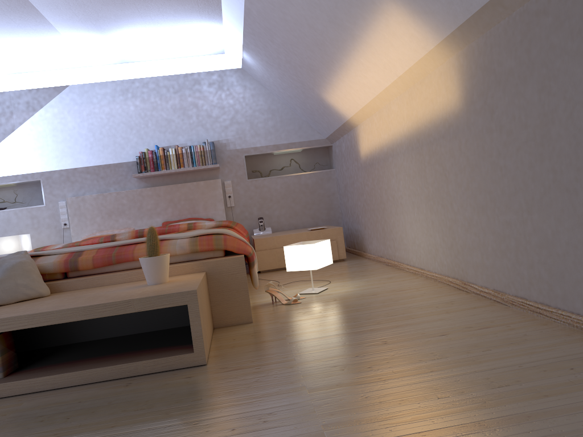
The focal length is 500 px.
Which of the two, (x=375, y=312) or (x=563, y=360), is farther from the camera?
(x=375, y=312)

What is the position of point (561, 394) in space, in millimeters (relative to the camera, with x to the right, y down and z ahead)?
(709, 463, 1327)

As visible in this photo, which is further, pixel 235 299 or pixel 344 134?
pixel 344 134

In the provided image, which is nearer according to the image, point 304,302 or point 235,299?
point 235,299

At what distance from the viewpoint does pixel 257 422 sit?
1.41 meters

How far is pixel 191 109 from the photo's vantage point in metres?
5.61

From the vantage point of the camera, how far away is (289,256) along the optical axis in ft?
10.8

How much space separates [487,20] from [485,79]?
255 millimetres

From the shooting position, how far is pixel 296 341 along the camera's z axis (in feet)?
7.22

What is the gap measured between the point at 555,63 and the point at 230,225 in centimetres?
320

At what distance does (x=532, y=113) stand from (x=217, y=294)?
1.70 m

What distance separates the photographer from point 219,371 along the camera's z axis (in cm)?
191

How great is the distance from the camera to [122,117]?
5533 mm

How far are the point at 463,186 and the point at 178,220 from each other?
3505mm

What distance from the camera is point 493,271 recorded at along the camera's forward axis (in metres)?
2.46

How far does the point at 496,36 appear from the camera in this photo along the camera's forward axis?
7.10ft

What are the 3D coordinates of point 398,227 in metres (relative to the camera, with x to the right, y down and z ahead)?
(0.81, 0.07, 3.81)

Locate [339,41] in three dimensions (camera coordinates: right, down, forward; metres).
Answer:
(0.32, -1.17, 3.34)

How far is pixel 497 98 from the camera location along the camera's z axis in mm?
2215

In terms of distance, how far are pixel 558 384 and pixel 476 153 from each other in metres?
1.34

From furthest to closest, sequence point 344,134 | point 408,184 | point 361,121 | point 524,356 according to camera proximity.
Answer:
1. point 344,134
2. point 361,121
3. point 408,184
4. point 524,356

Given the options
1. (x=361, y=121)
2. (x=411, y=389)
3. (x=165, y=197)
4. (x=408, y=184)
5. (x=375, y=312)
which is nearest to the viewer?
(x=411, y=389)

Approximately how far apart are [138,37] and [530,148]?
397 centimetres
